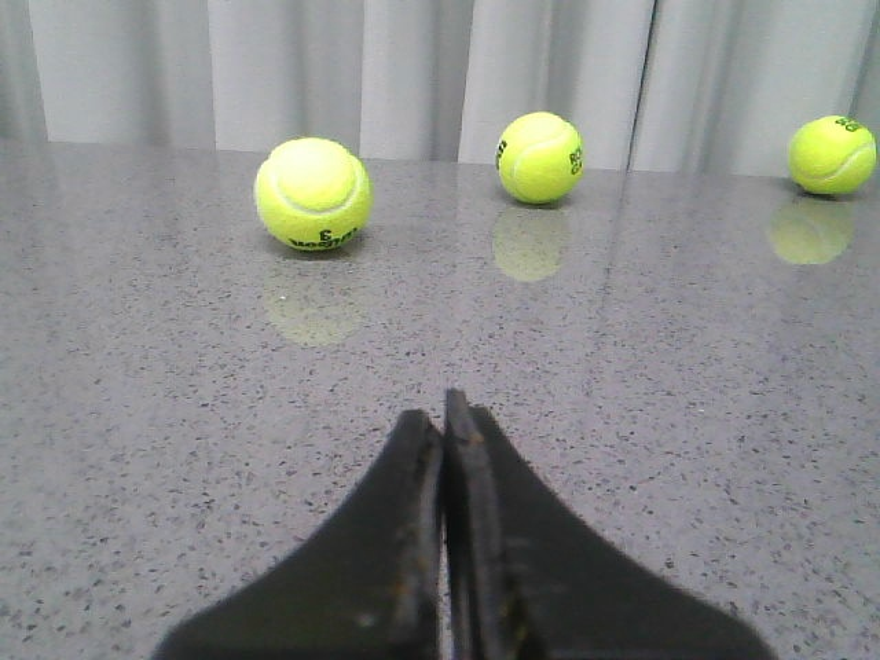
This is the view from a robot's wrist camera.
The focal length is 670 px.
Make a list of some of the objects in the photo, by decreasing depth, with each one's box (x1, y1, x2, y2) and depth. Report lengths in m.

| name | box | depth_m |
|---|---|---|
| yellow tennis ball | [789, 116, 876, 194] | 0.552 |
| yellow tennis ball | [495, 111, 583, 204] | 0.485 |
| yellow tennis ball | [254, 138, 373, 250] | 0.374 |

